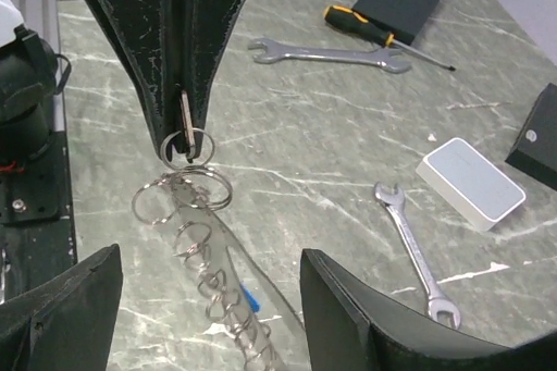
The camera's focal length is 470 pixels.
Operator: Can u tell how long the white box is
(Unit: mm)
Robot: 104 mm
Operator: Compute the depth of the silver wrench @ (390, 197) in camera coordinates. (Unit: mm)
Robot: 525 mm
